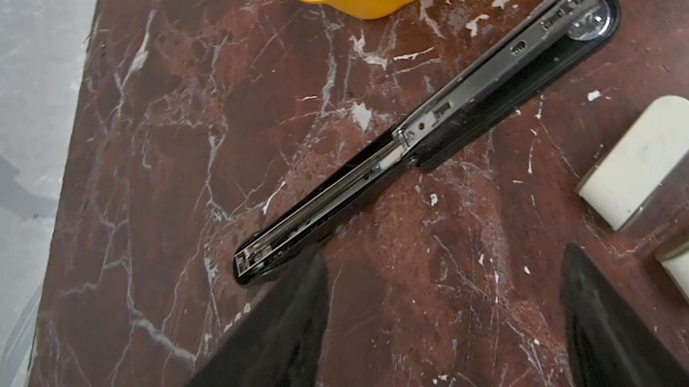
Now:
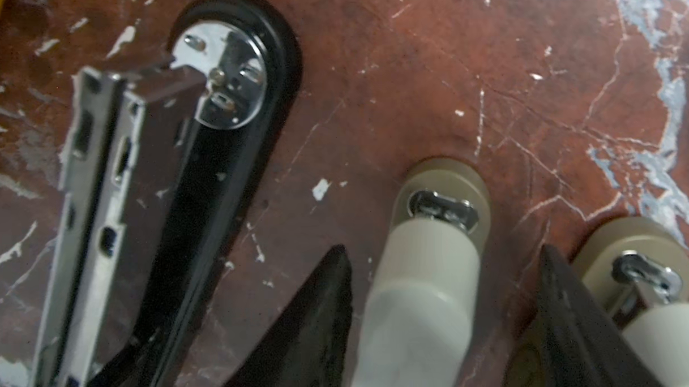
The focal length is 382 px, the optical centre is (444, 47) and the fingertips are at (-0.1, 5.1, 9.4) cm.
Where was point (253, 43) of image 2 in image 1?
[608, 9]
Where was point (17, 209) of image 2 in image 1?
[429, 38]
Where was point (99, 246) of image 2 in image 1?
[512, 48]
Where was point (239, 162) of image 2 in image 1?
[568, 57]
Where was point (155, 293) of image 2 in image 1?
[487, 99]
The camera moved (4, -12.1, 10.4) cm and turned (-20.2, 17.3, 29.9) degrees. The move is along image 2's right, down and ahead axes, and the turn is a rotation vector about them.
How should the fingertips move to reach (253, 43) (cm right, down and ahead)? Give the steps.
Same point in image 1: (608, 9)
Lens distortion: small
Without the rotation = (608, 9) rotated by (20.2, -17.3, -29.9) degrees = (422, -180)
Disparity in y = -180 − 43 = -223 px
Pixels from centre = -180 − 47 = -227 px
Depth = (focal length × move down − pixels from centre × move ahead) / disparity = (382 × (-12.1) − (-227) × 10.4) / (-223) = (-4622.2 − (-2360.8)) / (-223) = -2261.4 / (-223) = 10.1 cm
Right of the camera = (x − centre x) × depth / focal length = (253 − 444) × 10.1 / 382 = -5.0 cm
Down from the camera = (y − centre y) × depth / focal length = (43 − 47) × 10.1 / 382 = -0.1 cm
Offset = (right, down, depth) − fingertips = (-5.0, -0.1, 10.1) − (-0.1, 5.1, 9.4) = (-4.9, -5.2, 0.7) cm
Is that point where the fingertips would close? no
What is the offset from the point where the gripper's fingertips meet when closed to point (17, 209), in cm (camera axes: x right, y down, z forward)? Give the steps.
Same point in image 1: (429, 38)
Lens distortion: small
Without the rotation = (429, 38) rotated by (20.2, -17.3, -29.9) degrees = (266, -60)
Disparity in y = -60 − 209 = -269 px
Pixels from centre = -60 − 47 = -107 px
Depth = (focal length × move down − pixels from centre × move ahead) / disparity = (382 × (-12.1) − (-107) × 10.4) / (-269) = (-4622.2 − (-1112.8)) / (-269) = -3509.4 / (-269) = 13.0 cm
Right of the camera ≈ -14.6 cm
Down from the camera ≈ 5.2 cm
Offset = (right, down, depth) − fingertips = (-14.6, 5.2, 13.0) − (-0.1, 5.1, 9.4) = (-14.5, 0.1, 3.6) cm
Is that point where the fingertips would close? no
